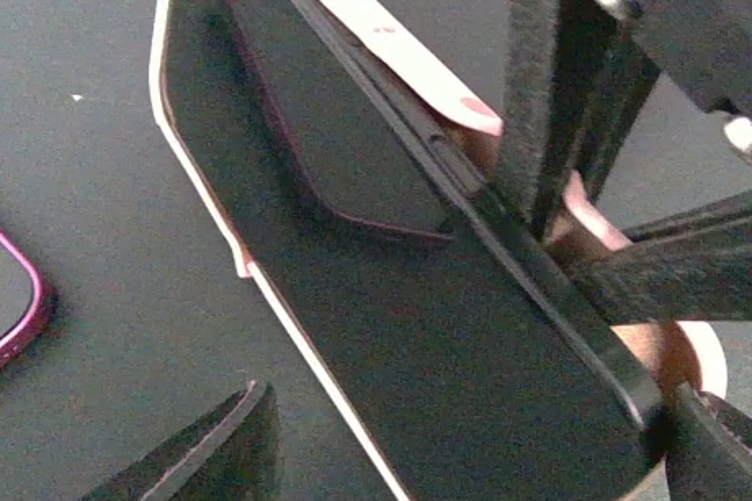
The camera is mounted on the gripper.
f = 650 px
The purple case near <30, 323> is where the phone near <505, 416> has to end up. Which way does it move, left or right?
Left.
Quick check: if the gripper pushes 20 millimeters straight ahead, do the fingertips go beyond the purple case near <30, 323>?
No.
